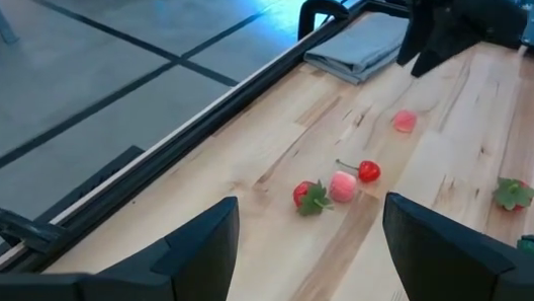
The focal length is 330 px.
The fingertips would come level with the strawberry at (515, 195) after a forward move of 20.2 centimetres.
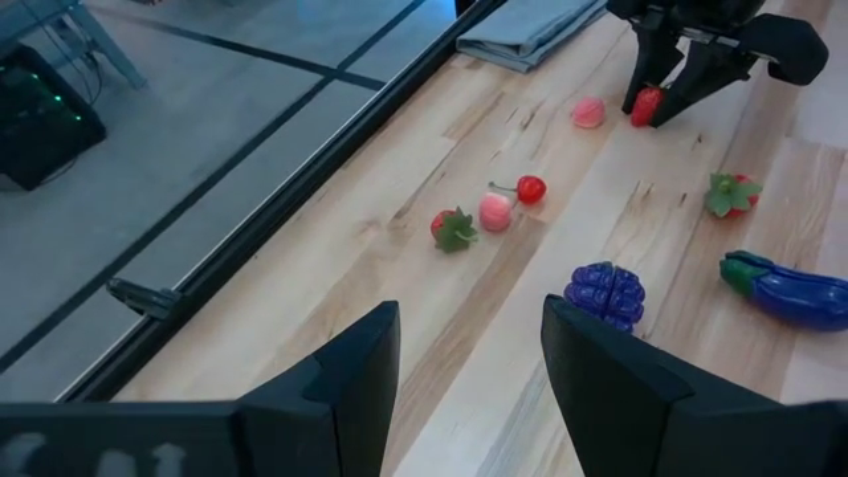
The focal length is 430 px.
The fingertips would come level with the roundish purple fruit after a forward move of 14.7 centimetres.
